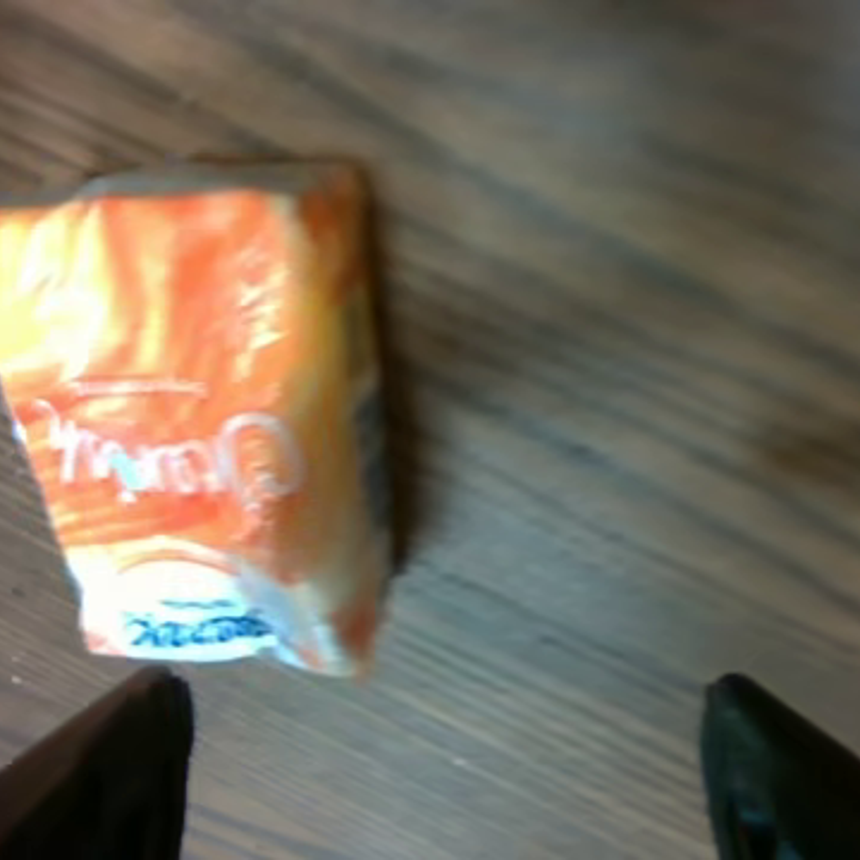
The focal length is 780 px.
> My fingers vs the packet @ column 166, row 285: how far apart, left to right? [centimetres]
left 3.6 centimetres
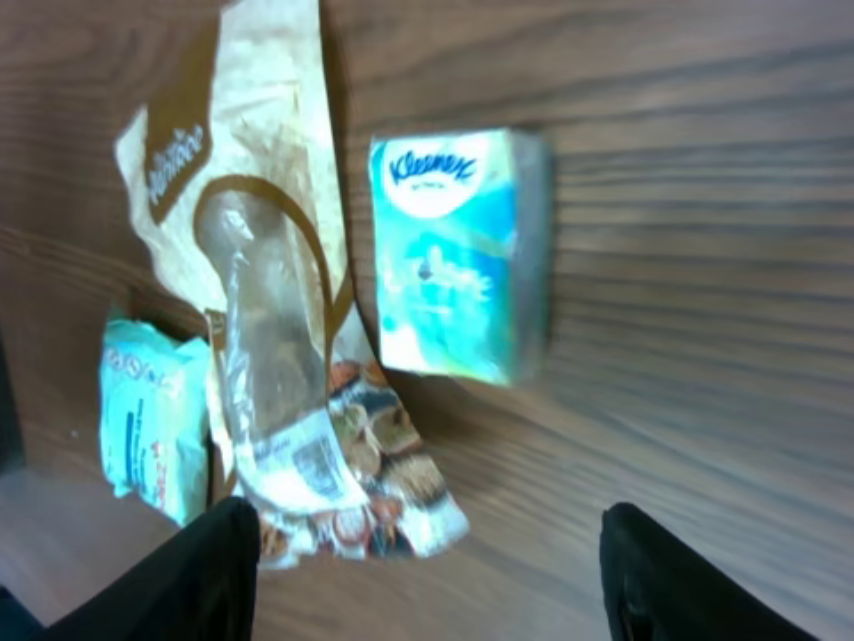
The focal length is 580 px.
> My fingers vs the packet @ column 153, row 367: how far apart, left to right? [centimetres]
left 15.2 centimetres
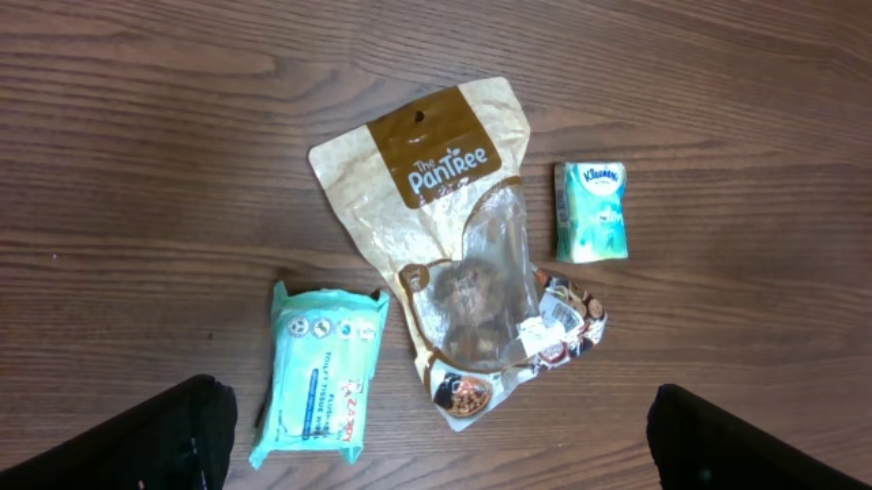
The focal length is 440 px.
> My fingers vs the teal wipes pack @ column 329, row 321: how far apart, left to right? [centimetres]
left 7.2 centimetres
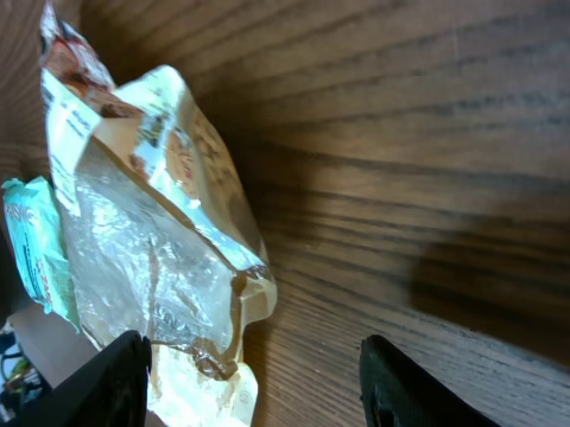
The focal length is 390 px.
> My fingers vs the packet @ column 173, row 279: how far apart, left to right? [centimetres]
left 3.1 centimetres
